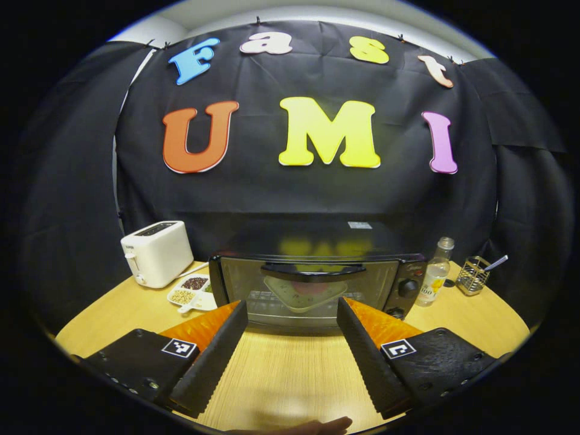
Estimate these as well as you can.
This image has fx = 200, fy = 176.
> From the camera's point of view, which is nearer: the spot at (328, 339) or the spot at (377, 257)?
The spot at (377, 257)
> For this image, determine the depth of the spot at (226, 185). Measure in m.
About 0.587 metres
> How far back from the lens is the spot at (313, 142)? Measure in m.
About 0.560 metres
> The spot at (284, 242) is further than the spot at (166, 342) by how much? Measure in m.
About 0.241 metres
> From where this photo was taken, how far away is the spot at (416, 107)? Measure in m.
About 0.496 metres
